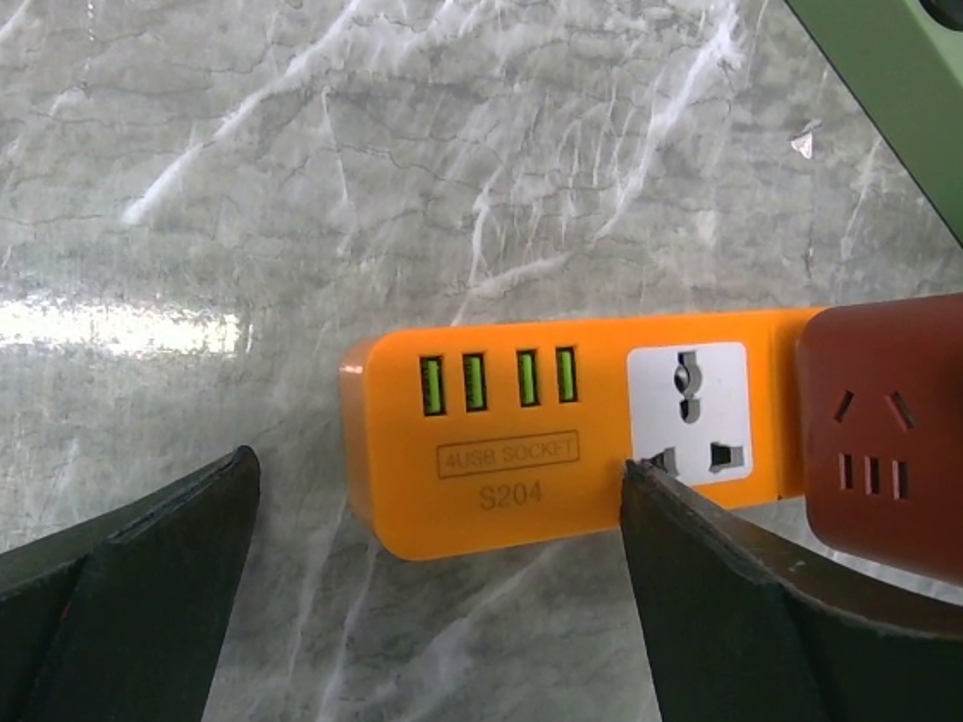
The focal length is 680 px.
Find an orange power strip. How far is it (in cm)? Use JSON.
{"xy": [490, 435], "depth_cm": 14.6}
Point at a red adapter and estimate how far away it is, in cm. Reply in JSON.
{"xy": [910, 473], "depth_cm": 12.8}
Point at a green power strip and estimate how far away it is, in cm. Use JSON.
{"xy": [922, 48], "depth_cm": 19.3}
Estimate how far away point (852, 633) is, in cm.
6.1
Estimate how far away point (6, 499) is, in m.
0.144
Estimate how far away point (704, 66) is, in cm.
19.9
